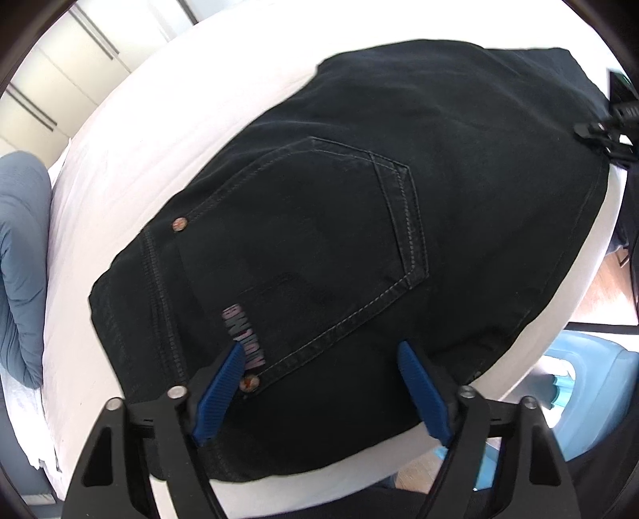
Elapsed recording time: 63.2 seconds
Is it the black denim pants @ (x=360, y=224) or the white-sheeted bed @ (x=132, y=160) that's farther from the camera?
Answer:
white-sheeted bed
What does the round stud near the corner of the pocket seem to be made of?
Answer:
It seems to be made of copper-coloured metal.
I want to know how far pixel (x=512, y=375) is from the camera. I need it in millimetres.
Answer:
103
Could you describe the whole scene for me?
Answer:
A dark garment with a large stitched pocket lies on a pale, sheet-covered surface, seen through a wide-angle lens. Black gripper fingers with blue pads reach in from the bottom. Pale cabinets and a blue-grey cushion are on the left, and some light blue plastic is at the lower right.
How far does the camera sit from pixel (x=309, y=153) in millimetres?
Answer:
140
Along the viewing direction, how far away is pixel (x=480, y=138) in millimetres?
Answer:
128
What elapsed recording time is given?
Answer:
63.2 seconds
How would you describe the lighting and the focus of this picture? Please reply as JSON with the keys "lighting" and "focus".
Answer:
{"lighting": "bright", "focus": "mostly sharp"}
